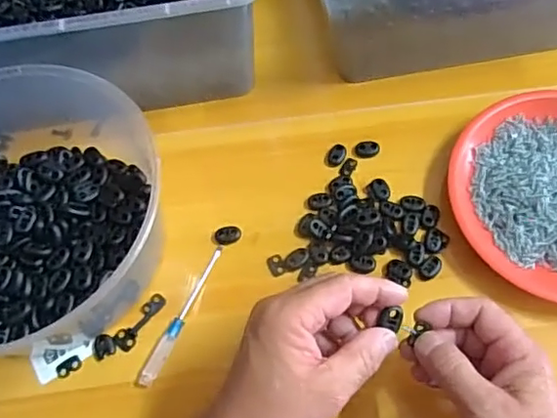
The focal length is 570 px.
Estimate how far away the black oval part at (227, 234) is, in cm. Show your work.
Opposite edges: (213, 235), (241, 235)
Actual size across the view ≈ 2.4 cm
Size in pixels = 241 - 213 = 28 px
Distance from the camera = focal length * actual size / size in pixels = 570 * 2.4 / 28 = 48.9 cm
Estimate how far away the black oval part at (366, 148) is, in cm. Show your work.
Opposite edges: (353, 149), (380, 149)
Actual size across the view ≈ 2.4 cm
Size in pixels = 380 - 353 = 27 px
Distance from the camera = focal length * actual size / size in pixels = 570 * 2.4 / 27 = 50.7 cm
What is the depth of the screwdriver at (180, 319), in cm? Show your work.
Opposite edges: (220, 247), (142, 387)
Actual size across the view ≈ 12.7 cm
Size in pixels = sqrt((220 - 142)^2 + (387 - 247)^2) = 160 px
Distance from the camera = focal length * actual size / size in pixels = 570 * 12.7 / 160 = 45.2 cm
